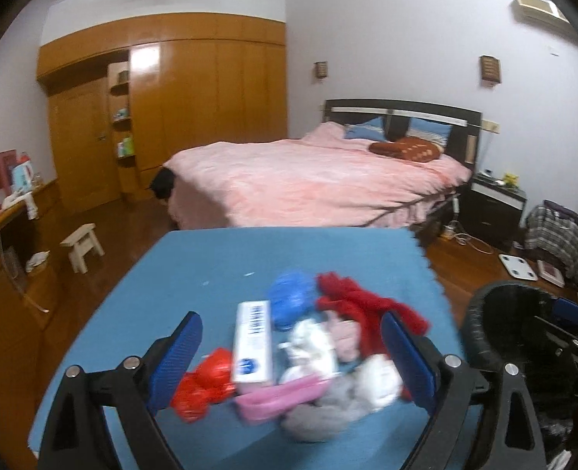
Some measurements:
Which has more distance from the camera: the pink bed located at (311, 179) or the spot at (330, 102)?
Answer:
spot at (330, 102)
Work out whether the blue table located at (199, 261) or the blue bag located at (291, 298) is the more distant one.
Answer:
blue table
How far off is the spot at (164, 219) from whoever took this picture? In centimeters, please. Just the number.
Answer:
197
